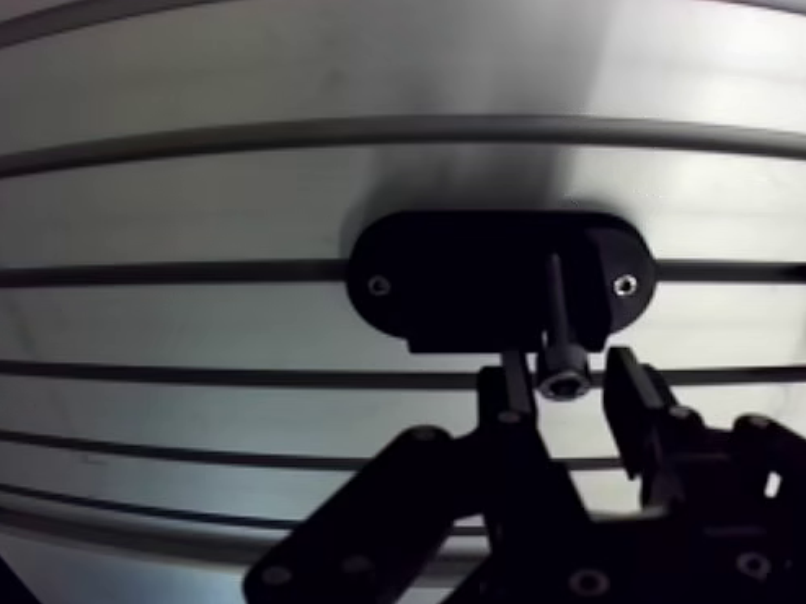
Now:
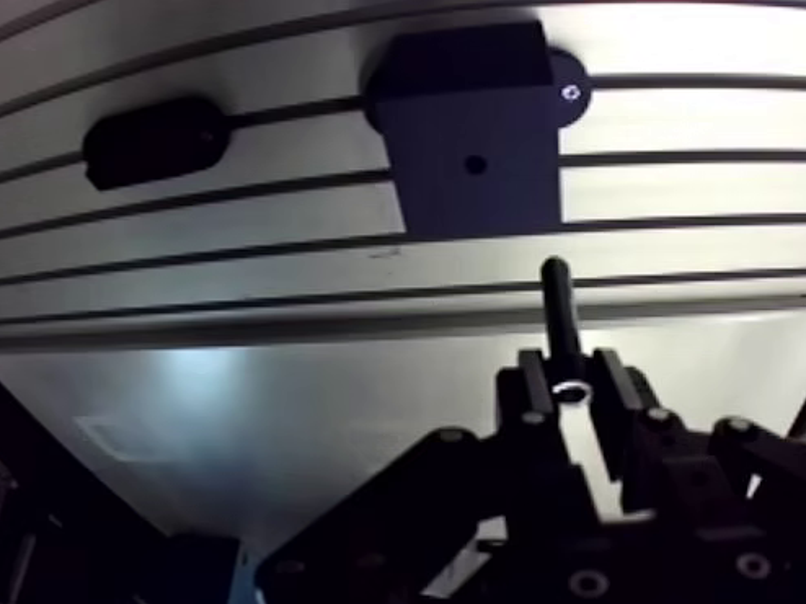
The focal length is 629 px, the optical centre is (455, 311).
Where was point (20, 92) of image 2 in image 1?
[233, 116]
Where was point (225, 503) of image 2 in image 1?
out of view
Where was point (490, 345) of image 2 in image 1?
hidden
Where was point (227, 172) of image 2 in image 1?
hidden
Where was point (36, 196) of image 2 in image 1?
[181, 325]
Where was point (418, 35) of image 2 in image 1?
out of view
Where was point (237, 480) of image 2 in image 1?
out of view
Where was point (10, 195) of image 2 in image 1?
[123, 310]
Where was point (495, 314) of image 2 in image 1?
hidden
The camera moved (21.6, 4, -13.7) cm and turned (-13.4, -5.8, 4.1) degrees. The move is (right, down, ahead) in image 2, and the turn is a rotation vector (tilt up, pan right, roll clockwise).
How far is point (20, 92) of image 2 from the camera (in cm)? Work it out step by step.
Same point in image 1: (233, 116)
Lens distortion: too large to triangulate
Estimated depth ≈ 30.6 cm
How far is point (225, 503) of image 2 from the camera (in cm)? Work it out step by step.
Same point in image 1: out of view, so can't triangulate
Estimated depth ≈ 69.9 cm
